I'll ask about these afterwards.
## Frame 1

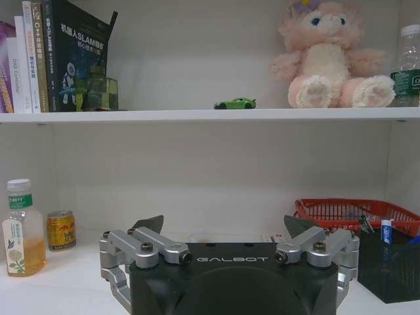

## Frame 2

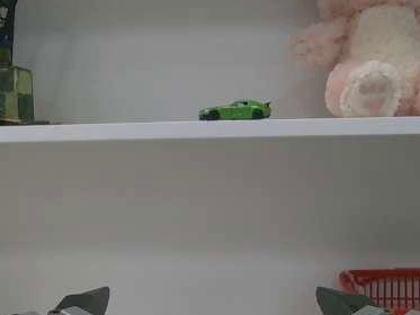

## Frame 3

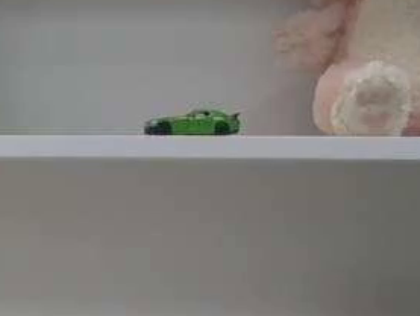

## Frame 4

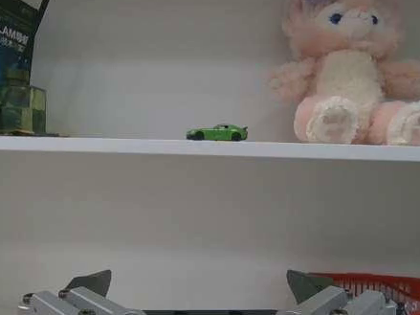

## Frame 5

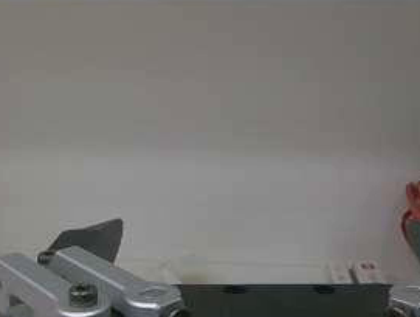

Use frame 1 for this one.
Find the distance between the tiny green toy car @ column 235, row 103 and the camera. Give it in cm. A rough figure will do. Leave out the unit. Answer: 50
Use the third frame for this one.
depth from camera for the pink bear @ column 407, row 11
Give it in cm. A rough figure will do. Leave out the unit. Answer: 61
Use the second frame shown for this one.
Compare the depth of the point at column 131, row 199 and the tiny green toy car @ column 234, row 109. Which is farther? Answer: point at column 131, row 199
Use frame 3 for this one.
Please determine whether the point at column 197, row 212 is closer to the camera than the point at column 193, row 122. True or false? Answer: false
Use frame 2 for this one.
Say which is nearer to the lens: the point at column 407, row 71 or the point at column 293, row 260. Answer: point at column 407, row 71
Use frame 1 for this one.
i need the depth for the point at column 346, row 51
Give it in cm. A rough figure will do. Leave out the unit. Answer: 58
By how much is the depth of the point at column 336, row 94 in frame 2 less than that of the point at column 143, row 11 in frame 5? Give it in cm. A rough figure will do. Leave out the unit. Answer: 21
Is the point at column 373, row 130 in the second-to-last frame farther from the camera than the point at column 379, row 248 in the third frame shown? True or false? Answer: false
